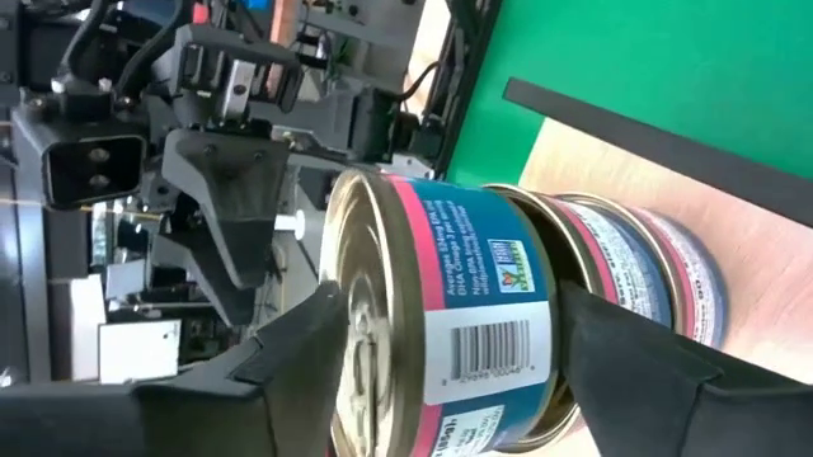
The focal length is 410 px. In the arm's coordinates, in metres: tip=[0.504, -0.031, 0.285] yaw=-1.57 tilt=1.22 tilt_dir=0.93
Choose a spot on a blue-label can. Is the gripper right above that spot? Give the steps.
Blue-label can: pixel (648, 272)
Where the gripper would land: (448, 304)
Error right in the picture ≈ 0.017 m
Error up in the picture ≈ 0.010 m
Picture right, in the arm's axes = (cos(yaw), sin(yaw)) = (cos(-1.57), sin(-1.57)) = (0.001, -1.000)
Picture up, in the arm's axes = (-sin(yaw), cos(yaw)) = (1.000, 0.001)
Move = error right · picture right + error up · picture up = 0.017 · (0.001, -1.000) + 0.010 · (1.000, 0.001) = (0.010, -0.017) m
Goal = tip + move = (0.504, -0.031) + (0.010, -0.017) = (0.514, -0.048) m
Distance to move = √(0.010² + (-0.017)²) = 0.01972 m
Lined up (within 0.02 m)? 0.01972 < 0.02, so yes
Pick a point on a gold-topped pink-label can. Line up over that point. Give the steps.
Gold-topped pink-label can: pixel (445, 305)
Where the gripper would land: (448, 304)
Error right in the picture ≈ 0.017 m
Error up in the picture ≈ -0.002 m
Picture right, in the arm's axes = (cos(yaw), sin(yaw)) = (cos(-1.57), sin(-1.57)) = (0.001, -1.000)
Picture up, in the arm's axes = (-sin(yaw), cos(yaw)) = (1.000, 0.001)
Move = error right · picture right + error up · picture up = 0.017 · (0.001, -1.000) + (-0.002) · (1.000, 0.001) = (-0.002, -0.017) m
Goal = tip + move = (0.504, -0.031) + (-0.002, -0.017) = (0.502, -0.048) m
Distance to move = √((-0.002)² + (-0.017)²) = 0.017 m
Lined up before moving (within 0.02 m)? 0.017 < 0.02, so yes
